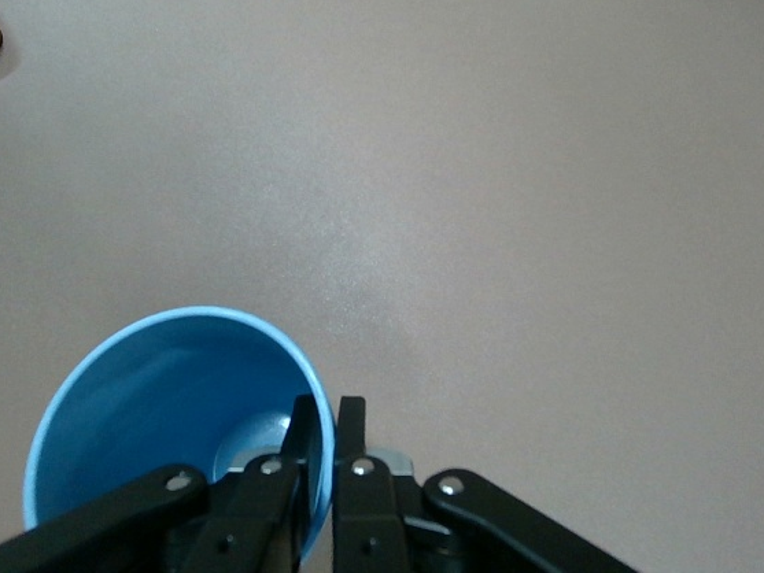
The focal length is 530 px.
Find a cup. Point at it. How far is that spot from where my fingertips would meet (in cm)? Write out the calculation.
Where the fingertips would meet: at (330, 450), depth ≈ 16.4 cm
Cup: at (174, 429), depth ≈ 19.0 cm
Forward = object depth - fingertip depth = 19.0 - 16.4 = 2.6 cm
Right of the fingertips ≈ -5.7 cm
Down from the fingertips ≈ 0.2 cm
Straight-line distance = √(forward² + right² + down²) = √(2.6² + (-5.7)² + 0.2²) = 6.3 cm
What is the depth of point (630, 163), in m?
0.25
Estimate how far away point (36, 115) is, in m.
0.30
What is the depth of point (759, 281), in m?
0.23
